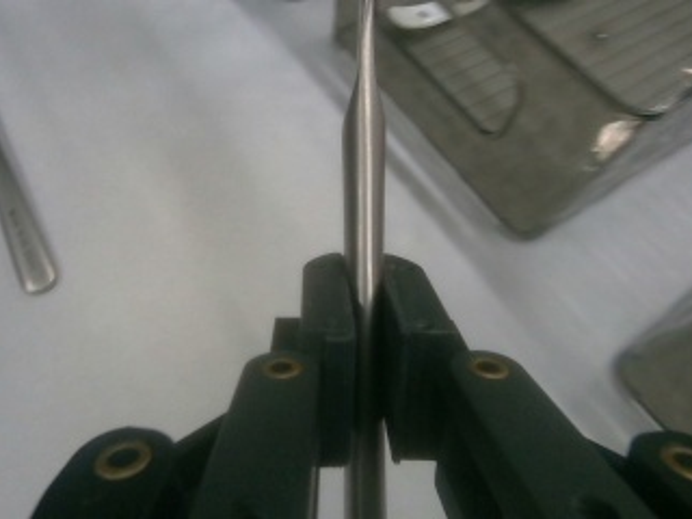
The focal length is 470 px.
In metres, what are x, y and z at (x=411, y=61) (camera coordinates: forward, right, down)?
(0.201, 0.028, -0.084)

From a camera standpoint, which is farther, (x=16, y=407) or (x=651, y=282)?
(x=651, y=282)

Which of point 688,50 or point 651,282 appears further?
point 688,50

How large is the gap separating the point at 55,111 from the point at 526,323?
226mm

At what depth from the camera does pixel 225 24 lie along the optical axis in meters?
0.24

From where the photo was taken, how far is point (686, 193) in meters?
0.23

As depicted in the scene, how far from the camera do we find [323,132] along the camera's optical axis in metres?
0.22

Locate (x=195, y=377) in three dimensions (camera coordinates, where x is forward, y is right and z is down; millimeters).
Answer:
(164, -54, 42)

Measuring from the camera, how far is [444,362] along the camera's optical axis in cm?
7.4

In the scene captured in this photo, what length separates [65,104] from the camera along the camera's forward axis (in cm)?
21.1

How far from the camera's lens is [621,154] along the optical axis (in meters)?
0.15

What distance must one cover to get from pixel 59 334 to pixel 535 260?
0.19 metres

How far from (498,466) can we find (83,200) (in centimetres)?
19.3

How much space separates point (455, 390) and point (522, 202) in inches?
5.46

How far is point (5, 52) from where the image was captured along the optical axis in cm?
22.1

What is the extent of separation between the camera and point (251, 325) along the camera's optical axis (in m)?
0.17

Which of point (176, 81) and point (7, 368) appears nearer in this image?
point (7, 368)
